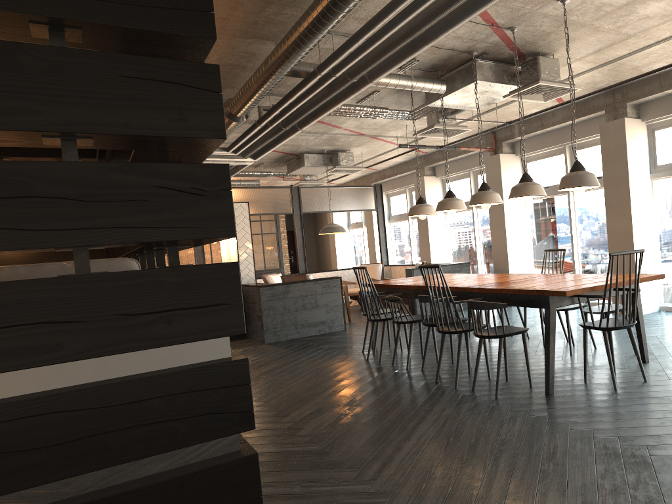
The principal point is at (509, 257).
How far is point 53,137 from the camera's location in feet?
6.17

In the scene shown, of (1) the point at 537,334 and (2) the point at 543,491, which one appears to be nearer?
(2) the point at 543,491

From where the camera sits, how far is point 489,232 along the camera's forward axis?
35.6 ft

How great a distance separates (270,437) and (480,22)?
3706 millimetres

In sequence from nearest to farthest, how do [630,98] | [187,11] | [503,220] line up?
1. [187,11]
2. [630,98]
3. [503,220]

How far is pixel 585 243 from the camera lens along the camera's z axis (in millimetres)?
8826

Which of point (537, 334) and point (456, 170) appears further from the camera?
point (456, 170)

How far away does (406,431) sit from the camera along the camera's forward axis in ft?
11.7

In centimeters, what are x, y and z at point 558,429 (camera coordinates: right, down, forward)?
(31, 106, 336)

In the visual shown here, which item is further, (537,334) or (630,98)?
(630,98)

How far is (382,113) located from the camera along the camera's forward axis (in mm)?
6756

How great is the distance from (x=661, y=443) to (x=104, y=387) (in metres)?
2.57

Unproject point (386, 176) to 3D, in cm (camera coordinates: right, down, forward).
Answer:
(-298, -197, 1326)

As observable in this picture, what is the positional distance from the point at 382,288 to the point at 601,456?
410 centimetres

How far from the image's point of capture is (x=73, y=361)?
1.88m

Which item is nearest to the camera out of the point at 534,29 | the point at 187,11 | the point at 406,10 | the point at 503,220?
the point at 187,11

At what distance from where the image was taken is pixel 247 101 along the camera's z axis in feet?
18.2

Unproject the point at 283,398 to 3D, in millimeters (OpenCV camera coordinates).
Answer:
(-1918, 1200, 4642)

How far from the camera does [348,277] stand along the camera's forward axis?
1197 centimetres

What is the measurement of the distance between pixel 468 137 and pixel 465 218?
133 inches

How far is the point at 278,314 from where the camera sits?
25.5 feet

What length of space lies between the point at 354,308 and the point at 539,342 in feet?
20.6

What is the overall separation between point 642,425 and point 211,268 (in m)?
2.50
